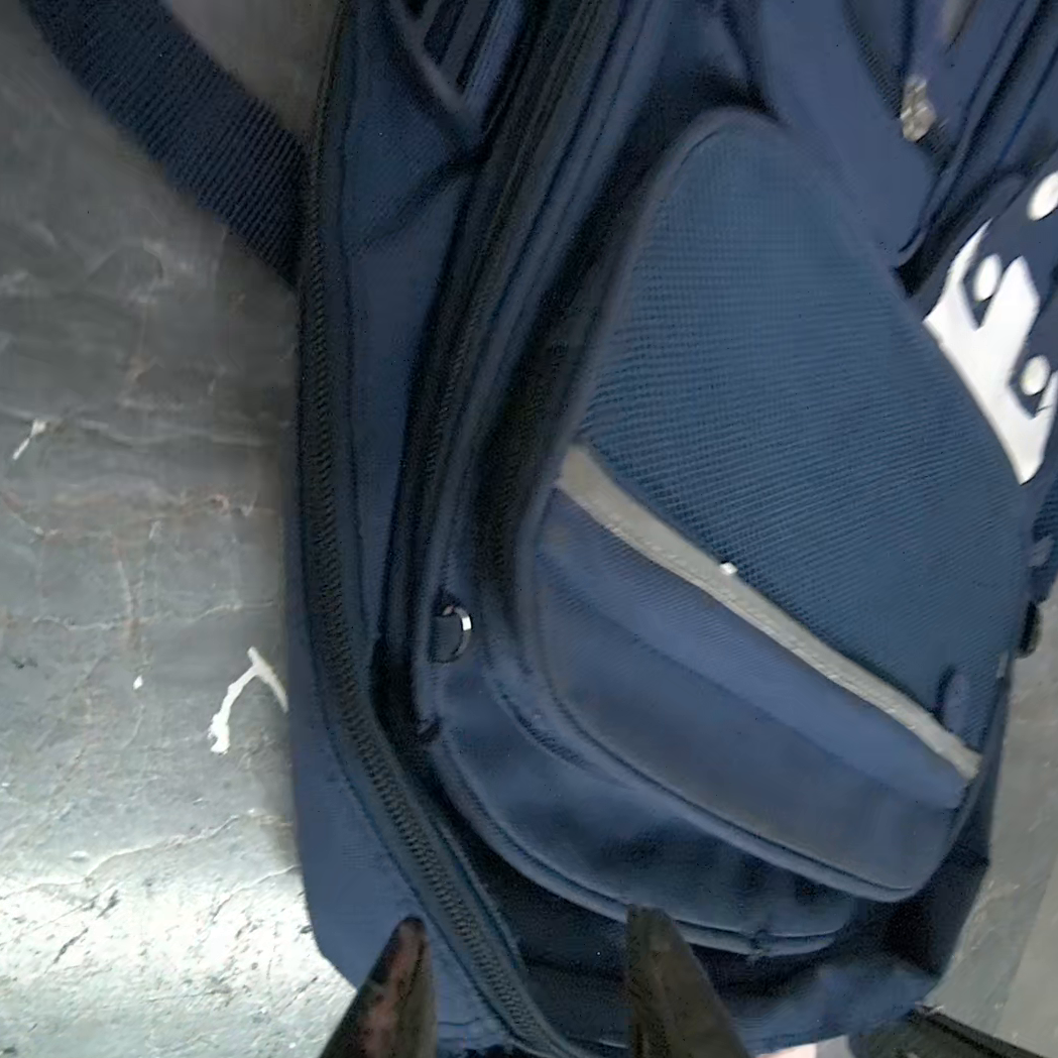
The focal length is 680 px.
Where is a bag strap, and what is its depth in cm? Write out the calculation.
Position in the image: (223, 148)
Edge pixels: (147, 152), (228, 73)
Apparent size = sqrt((228 - 147)^2 + (152 - 73)^2) = 113 px
Physical size ≈ 2.3 cm
Distance = focal length * physical size / apparent size = 680 * 2.3 / 113 = 13.8 cm
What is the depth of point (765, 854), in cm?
18.9
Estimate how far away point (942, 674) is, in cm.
25.4
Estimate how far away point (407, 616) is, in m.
0.133
